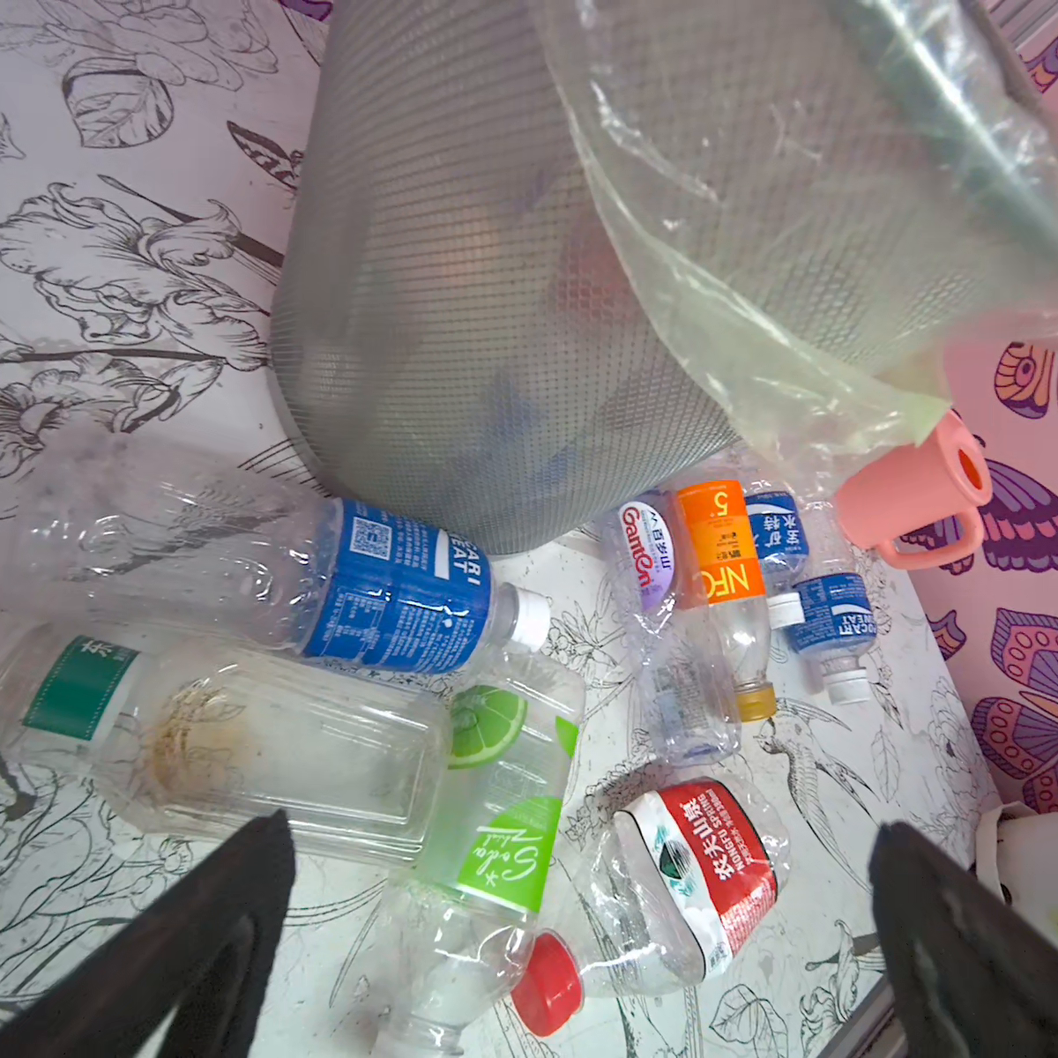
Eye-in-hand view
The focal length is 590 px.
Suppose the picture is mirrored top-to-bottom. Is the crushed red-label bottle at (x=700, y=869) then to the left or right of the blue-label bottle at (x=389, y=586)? Right
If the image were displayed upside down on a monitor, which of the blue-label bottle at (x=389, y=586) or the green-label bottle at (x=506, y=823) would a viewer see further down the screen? The blue-label bottle
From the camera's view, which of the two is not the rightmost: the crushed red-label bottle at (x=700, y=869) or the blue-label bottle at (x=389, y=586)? The blue-label bottle
